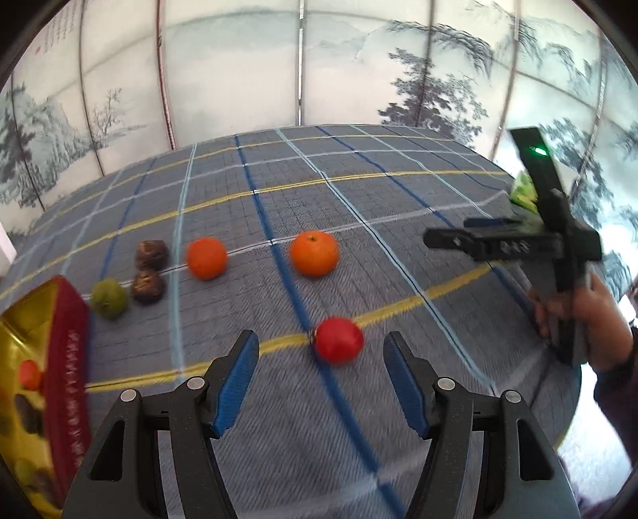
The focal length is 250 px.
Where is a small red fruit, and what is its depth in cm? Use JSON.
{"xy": [337, 335], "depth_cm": 14.7}
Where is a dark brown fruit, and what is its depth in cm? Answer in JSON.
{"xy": [151, 254], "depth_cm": 19.7}
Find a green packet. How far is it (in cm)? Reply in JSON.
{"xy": [523, 195], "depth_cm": 33.2}
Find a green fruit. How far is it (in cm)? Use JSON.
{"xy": [109, 300], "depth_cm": 15.3}
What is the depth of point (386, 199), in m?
0.31
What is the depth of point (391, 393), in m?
0.14
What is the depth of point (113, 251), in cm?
22.8
